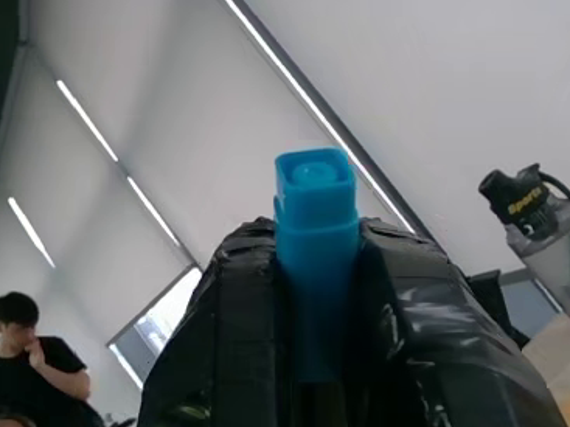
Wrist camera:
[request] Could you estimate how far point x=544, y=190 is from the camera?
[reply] ~68.1 centimeters.
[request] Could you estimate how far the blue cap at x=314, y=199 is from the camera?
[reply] ~7.8 centimeters.
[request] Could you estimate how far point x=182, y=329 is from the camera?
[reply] ~7.1 centimeters.
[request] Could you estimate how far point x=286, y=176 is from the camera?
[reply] ~8.1 centimeters.
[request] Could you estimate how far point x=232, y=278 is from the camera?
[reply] ~7.8 centimeters.
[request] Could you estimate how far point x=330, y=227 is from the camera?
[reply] ~7.9 centimeters.
